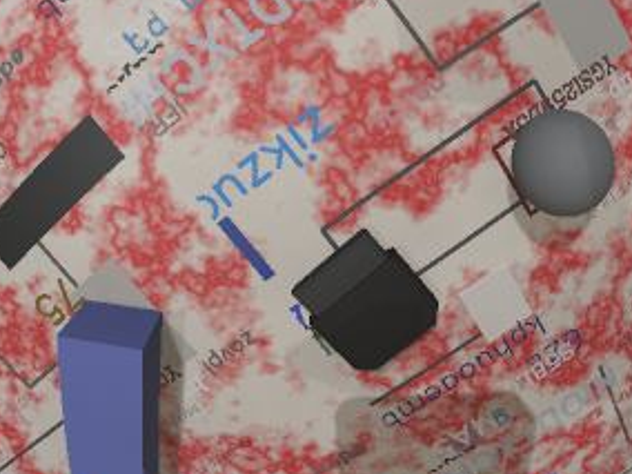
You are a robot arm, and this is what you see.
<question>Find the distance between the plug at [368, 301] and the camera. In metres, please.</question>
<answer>0.173m</answer>
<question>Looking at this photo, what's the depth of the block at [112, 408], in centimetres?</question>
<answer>16.0cm</answer>
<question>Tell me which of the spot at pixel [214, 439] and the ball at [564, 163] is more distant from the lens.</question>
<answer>the spot at pixel [214, 439]</answer>
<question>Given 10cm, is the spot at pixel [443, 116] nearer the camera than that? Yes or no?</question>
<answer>no</answer>
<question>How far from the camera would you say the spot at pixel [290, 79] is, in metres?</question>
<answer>0.161m</answer>
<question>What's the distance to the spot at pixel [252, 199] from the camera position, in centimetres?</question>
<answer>17.2cm</answer>
